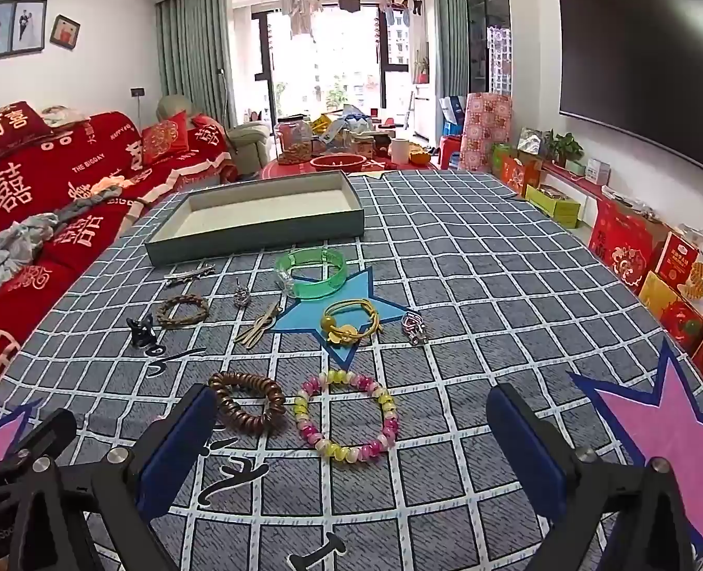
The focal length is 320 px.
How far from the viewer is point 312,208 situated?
1.577 ft

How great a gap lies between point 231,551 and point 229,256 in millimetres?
324

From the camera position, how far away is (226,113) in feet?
9.602

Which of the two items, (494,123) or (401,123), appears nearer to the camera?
(494,123)

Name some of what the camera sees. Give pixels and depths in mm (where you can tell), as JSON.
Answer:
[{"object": "yellow cord bracelet", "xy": [351, 326]}, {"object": "grey tray", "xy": [255, 230], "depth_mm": 367}, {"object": "green bangle", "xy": [315, 271]}, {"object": "brown coil hair tie", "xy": [250, 401]}, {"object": "braided bracelet", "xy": [184, 310]}]

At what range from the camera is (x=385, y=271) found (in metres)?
0.330

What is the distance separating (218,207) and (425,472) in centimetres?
52.9

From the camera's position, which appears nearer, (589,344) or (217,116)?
(589,344)

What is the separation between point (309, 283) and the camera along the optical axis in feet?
1.037

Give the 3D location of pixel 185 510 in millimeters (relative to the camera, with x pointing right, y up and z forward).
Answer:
(-95, -128, 131)

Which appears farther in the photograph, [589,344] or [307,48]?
[307,48]

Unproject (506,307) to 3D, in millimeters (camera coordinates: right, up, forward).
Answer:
(144, -19, 272)

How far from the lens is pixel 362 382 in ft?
0.683

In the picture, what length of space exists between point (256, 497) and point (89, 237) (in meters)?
1.158

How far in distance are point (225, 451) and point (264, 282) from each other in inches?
7.47

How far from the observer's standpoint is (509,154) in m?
2.223

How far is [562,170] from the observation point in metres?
1.846

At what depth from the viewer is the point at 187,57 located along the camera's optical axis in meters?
2.460
